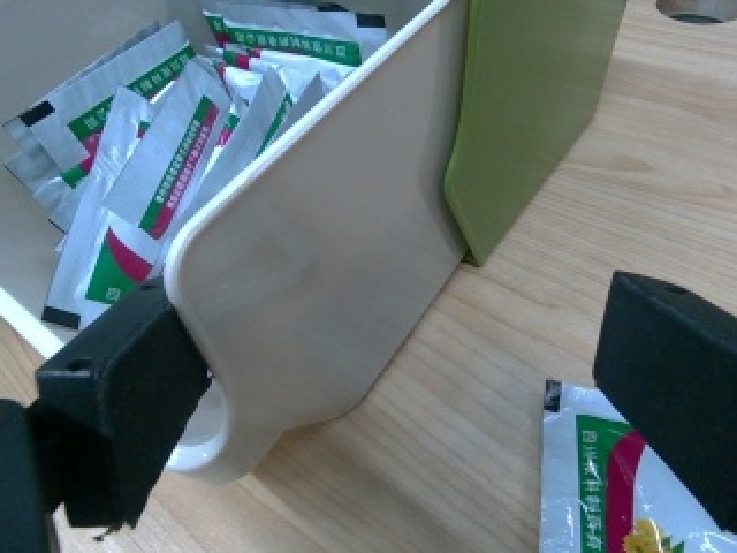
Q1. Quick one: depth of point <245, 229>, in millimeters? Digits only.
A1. 78

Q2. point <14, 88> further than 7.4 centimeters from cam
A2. Yes

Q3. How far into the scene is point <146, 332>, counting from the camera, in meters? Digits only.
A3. 0.068

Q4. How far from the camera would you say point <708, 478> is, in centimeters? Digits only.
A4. 7.3

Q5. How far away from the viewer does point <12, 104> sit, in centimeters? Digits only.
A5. 15.8

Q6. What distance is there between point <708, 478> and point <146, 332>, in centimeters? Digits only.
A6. 8.2

